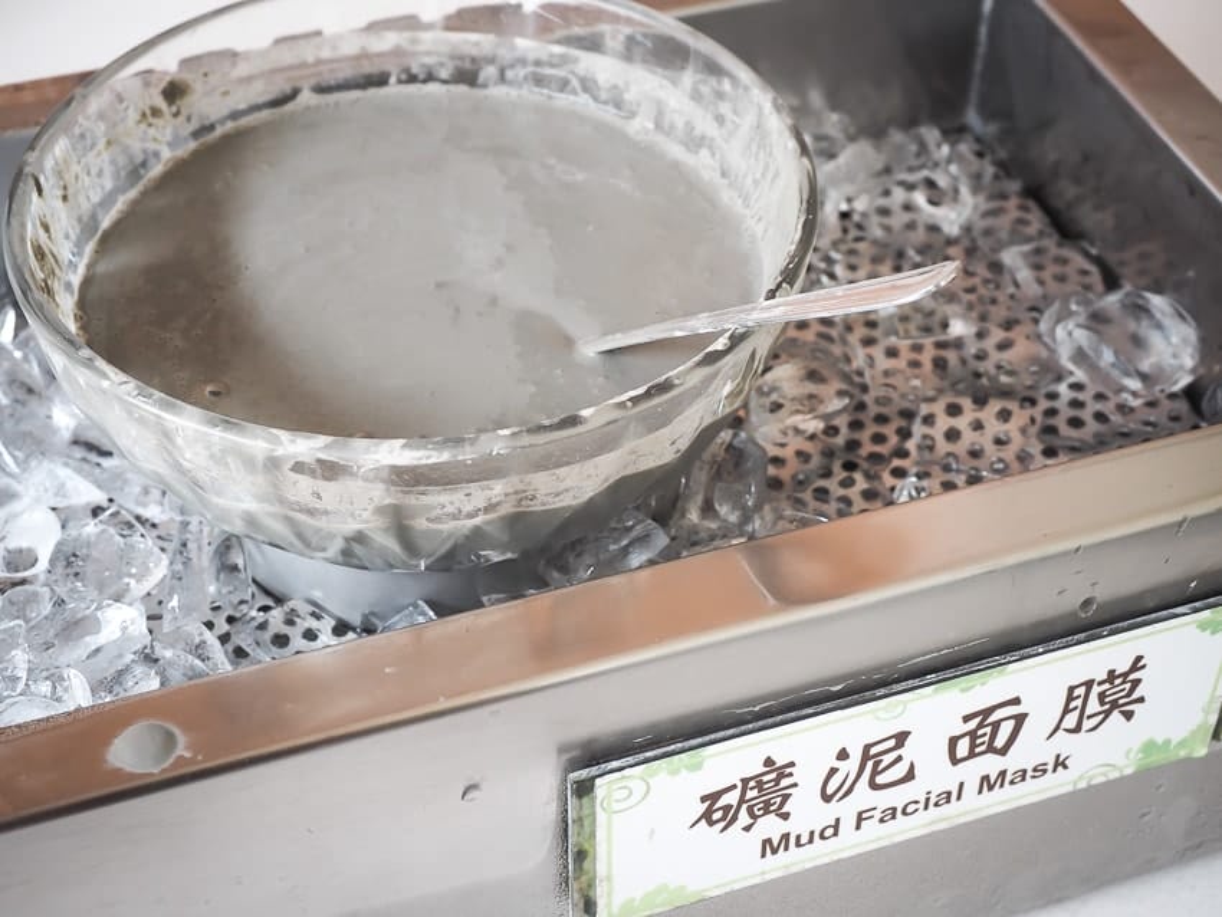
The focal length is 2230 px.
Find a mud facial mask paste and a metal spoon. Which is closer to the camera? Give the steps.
Mud facial mask paste: at (410, 263), depth ≈ 61.1 cm
Metal spoon: at (789, 306), depth ≈ 55.6 cm
Compare the depths: 55.6 < 61.1
Answer: metal spoon
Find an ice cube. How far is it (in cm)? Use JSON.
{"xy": [1124, 341], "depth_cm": 68.4}
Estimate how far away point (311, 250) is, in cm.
61.8
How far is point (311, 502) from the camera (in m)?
0.54
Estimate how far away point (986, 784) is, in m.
0.58
